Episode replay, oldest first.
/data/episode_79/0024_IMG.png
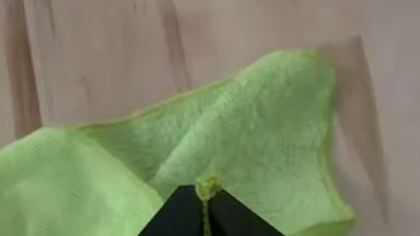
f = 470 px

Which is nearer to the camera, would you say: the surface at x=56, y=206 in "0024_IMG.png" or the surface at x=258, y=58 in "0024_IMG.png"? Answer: the surface at x=56, y=206 in "0024_IMG.png"
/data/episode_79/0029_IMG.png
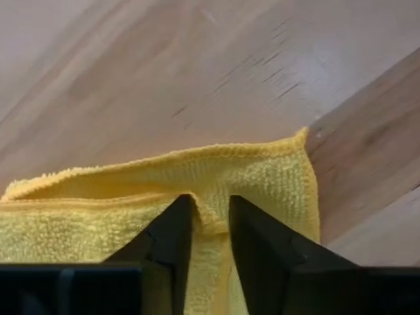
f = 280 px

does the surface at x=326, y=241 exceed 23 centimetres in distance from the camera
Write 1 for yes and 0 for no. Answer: 0
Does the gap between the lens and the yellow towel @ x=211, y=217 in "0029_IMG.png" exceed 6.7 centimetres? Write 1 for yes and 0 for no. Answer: 1
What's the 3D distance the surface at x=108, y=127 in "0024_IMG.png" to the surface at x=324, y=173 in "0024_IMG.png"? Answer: 13.5 centimetres
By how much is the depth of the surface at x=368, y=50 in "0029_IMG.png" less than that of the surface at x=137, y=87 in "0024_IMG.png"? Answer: 18.9 centimetres
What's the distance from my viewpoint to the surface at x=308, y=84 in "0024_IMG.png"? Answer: 30.0 centimetres
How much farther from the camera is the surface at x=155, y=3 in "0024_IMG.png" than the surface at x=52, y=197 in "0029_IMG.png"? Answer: 20.5 centimetres
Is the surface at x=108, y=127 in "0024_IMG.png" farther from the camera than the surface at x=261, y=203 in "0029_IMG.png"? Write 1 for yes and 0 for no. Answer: 1
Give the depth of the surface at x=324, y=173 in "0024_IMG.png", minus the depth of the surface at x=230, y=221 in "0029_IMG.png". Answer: 18.9 centimetres
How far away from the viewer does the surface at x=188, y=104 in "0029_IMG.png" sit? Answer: 11.3 centimetres
